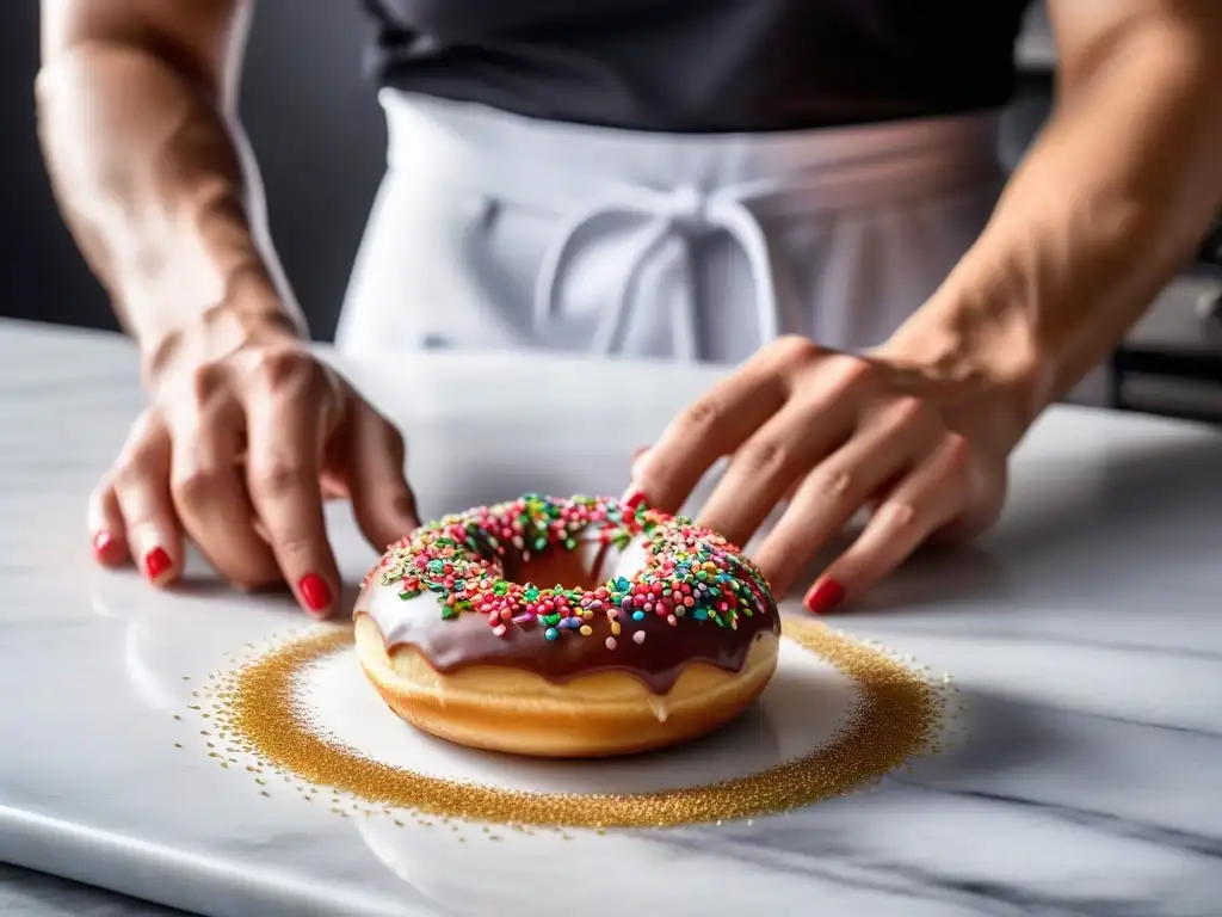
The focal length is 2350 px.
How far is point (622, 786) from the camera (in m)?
0.607
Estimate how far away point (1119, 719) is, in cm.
63.8
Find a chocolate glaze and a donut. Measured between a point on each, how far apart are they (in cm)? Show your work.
Chocolate glaze: at (588, 650), depth ≈ 61.3 cm
Donut: at (569, 638), depth ≈ 61.4 cm
Offset across the image ≈ 0.6 cm
Depth offset = 61.4 - 61.3 = 0.1 cm
Straight-line distance = √(offset across the image² + depth offset²) = √(0.6² + 0.1²) = 0.6 cm
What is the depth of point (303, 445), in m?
0.730
